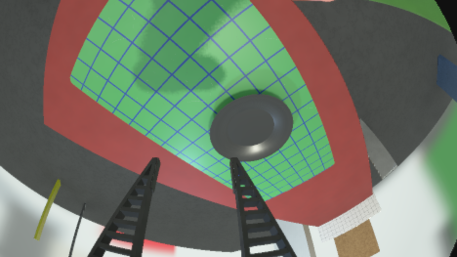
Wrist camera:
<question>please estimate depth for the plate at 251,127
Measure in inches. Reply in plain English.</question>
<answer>The estimated depth of the plate at 251,127 from the camera is 12.4 in.</answer>
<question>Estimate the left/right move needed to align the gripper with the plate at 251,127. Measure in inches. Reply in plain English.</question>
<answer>The off-center distance of the plate at 251,127 from the gripper centerline is 3.9 in right.</answer>
